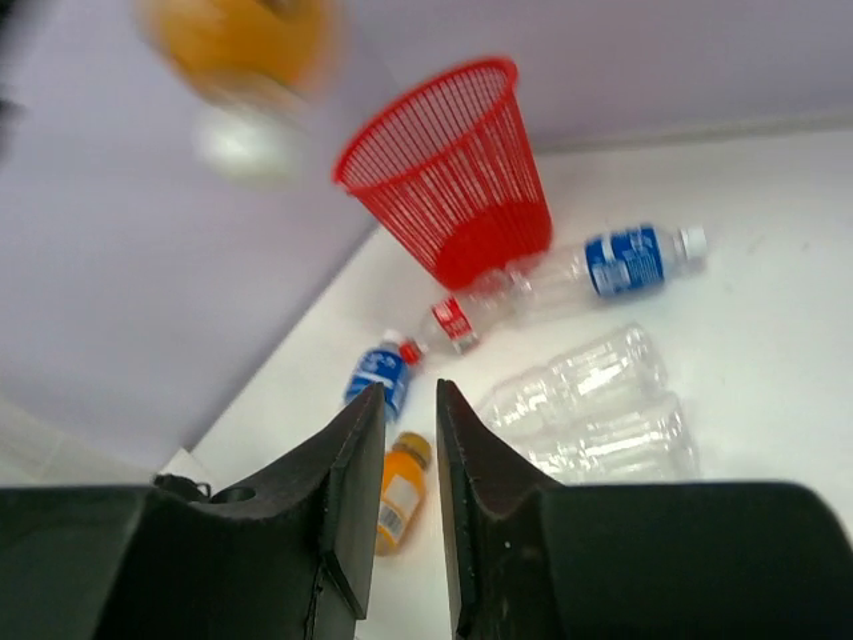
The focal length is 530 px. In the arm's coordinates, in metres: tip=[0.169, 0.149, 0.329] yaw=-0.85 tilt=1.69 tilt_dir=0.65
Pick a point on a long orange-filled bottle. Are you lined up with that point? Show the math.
Long orange-filled bottle: pixel (253, 56)
Spot straight below the gripper: below the picture
Offset right in the picture ~ -0.018 m
Offset up in the picture ~ 0.107 m
Picture right, in the arm's axes = (cos(yaw), sin(yaw)) = (cos(-0.85), sin(-0.85)) = (0.660, -0.751)
Picture up, in the arm's axes = (-sin(yaw), cos(yaw)) = (0.751, 0.660)
Move = offset right * picture right + offset up * picture up = -0.018 * (0.660, -0.751) + 0.107 * (0.751, 0.660) = (0.068, 0.084) m
New position = tip + move = (0.169, 0.149) + (0.068, 0.084) = (0.237, 0.233) m
Distance to move = sqrt(0.068**2 + 0.084**2) = 0.108 m
Lined up (within 0.02 m)? 0.108 >= 0.02, so no
